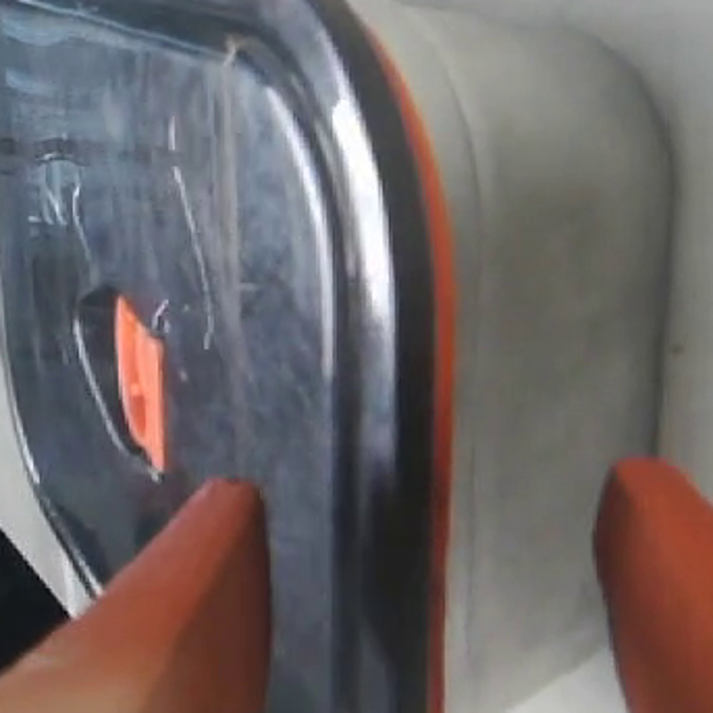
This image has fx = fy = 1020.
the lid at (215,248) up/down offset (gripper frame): Up 2.0 centimetres
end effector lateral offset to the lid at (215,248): Left 3.5 centimetres
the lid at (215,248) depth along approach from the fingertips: 5.3 centimetres
